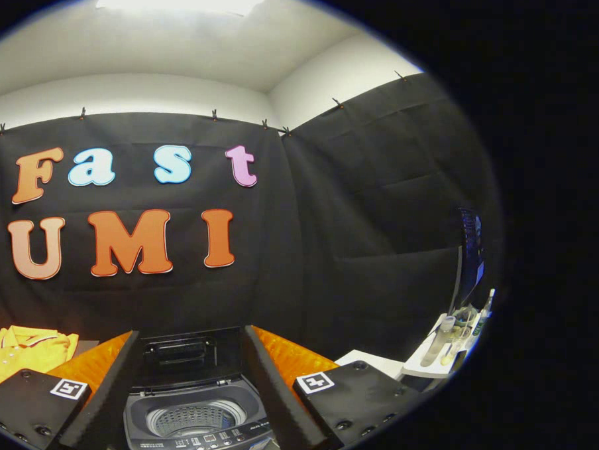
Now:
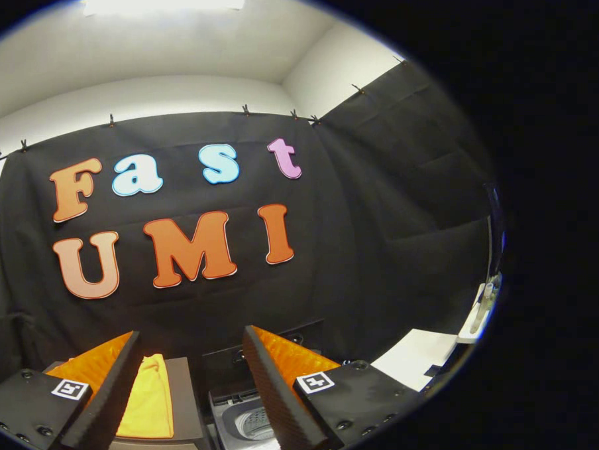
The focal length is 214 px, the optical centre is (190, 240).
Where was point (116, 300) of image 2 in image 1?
[57, 283]
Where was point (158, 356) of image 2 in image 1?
[74, 336]
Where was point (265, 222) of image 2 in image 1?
[208, 225]
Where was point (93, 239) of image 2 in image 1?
[43, 223]
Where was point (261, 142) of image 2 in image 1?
[220, 147]
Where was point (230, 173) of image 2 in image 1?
[181, 175]
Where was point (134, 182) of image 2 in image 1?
[89, 174]
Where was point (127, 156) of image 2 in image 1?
[88, 148]
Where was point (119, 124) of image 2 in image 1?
[89, 117]
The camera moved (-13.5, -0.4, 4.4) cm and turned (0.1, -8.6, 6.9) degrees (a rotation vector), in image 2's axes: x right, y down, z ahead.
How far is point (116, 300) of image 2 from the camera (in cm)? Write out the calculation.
Match in image 1: (57, 283)
Lens distortion: too large to triangulate
Estimated depth ≈ 86.0 cm
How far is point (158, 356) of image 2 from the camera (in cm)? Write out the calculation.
Match in image 1: (74, 336)
Lens distortion: too large to triangulate
Estimated depth ≈ 52.9 cm
